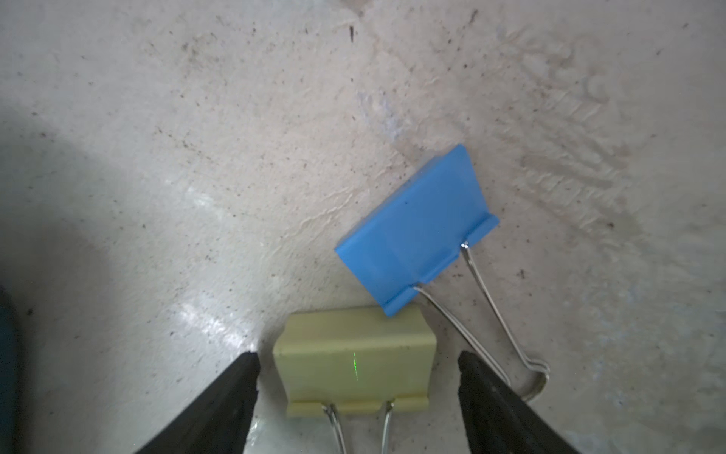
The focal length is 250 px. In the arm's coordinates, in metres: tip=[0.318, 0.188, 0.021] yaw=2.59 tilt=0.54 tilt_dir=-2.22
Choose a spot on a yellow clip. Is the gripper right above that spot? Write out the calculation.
Yellow clip: pixel (334, 341)
Going straight down, the gripper lands at: (360, 370)
Gap right in the picture ≈ -0.009 m
Gap up in the picture ≈ 0.013 m
Picture right, in the arm's axes = (cos(yaw), sin(yaw)) = (cos(2.59), sin(2.59)) = (-0.852, 0.524)
Picture up, in the arm's axes = (-sin(yaw), cos(yaw)) = (-0.524, -0.852)
Move = gap right * picture right + gap up * picture up = -0.009 * (-0.852, 0.524) + 0.013 * (-0.524, -0.852) = (0.001, -0.016) m
New position = tip + move = (0.318, 0.188) + (0.001, -0.016) = (0.319, 0.172) m
Distance to move = sqrt(0.001^2 + (-0.016)^2) = 0.016 m
Lined up (within 0.02 m)? 0.016 < 0.02, so yes
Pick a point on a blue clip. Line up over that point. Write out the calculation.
Blue clip: pixel (417, 232)
Going straight down, the gripper lands at: (360, 370)
Gap right in the picture ≈ 0.019 m
Gap up in the picture ≈ 0.048 m
Picture right, in the arm's axes = (cos(yaw), sin(yaw)) = (cos(2.59), sin(2.59)) = (-0.852, 0.524)
Picture up, in the arm's axes = (-sin(yaw), cos(yaw)) = (-0.524, -0.852)
Move = gap right * picture right + gap up * picture up = 0.019 * (-0.852, 0.524) + 0.048 * (-0.524, -0.852) = (-0.041, -0.031) m
New position = tip + move = (0.318, 0.188) + (-0.041, -0.031) = (0.277, 0.157) m
Distance to move = sqrt((-0.041)^2 + (-0.031)^2) = 0.051 m
Already lined up (within 0.02 m)? 0.051 >= 0.02, so no
